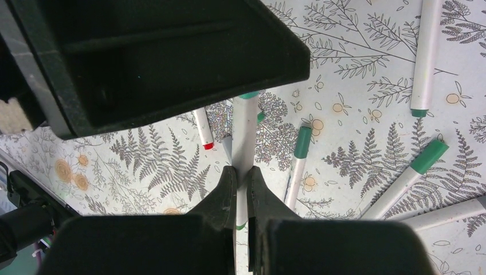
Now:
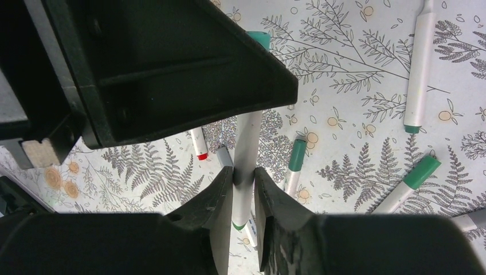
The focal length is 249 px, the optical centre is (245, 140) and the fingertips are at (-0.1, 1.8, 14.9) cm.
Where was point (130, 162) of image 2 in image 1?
[138, 154]
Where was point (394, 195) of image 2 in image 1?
[400, 181]
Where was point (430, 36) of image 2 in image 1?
[437, 17]
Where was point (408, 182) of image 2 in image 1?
[416, 167]
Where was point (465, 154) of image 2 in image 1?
[473, 137]
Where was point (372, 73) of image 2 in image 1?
[377, 57]
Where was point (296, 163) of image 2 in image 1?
[302, 151]
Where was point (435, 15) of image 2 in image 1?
out of view
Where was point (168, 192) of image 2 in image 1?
[175, 182]
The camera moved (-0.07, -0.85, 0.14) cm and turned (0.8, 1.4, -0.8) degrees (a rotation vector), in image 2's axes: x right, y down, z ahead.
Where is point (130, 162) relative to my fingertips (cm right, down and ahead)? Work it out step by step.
In image 1: (138, 154)
Lens distortion: small
With the camera's turn undone = (138, 154) rotated by (-0.8, -1.4, 0.8) degrees = (130, 156)
Parallax in y = 156 − 162 = -6 px, too small to triangulate
Depth by eye ≈ 32.6 cm
Right of the camera = (x − centre x) × depth ÷ focal length = (130 − 245) × 32.6 ÷ 249 = -15.1 cm
Down from the camera = (y − centre y) × depth ÷ focal length = (162 − 140) × 32.6 ÷ 249 = 2.9 cm
Offset = (right, down, depth) − fingertips = (-15.1, 2.9, 32.6) − (-0.1, 1.8, 14.9) = (-15.0, 1.1, 17.7) cm
Between the fingers? no
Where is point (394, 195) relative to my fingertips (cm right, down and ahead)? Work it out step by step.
In image 1: (400, 181)
Lens distortion: small
With the camera's turn undone = (400, 181) rotated by (-0.8, -1.4, 0.8) degrees = (391, 186)
Parallax in y = 186 − 195 = -9 px, too small to triangulate
Depth by eye ≈ 22.2 cm
Right of the camera ≈ 13.4 cm
Down from the camera ≈ 5.0 cm
Offset = (right, down, depth) − fingertips = (13.4, 5.0, 22.2) − (-0.1, 1.8, 14.9) = (13.5, 3.2, 7.3) cm
Between the fingers? no
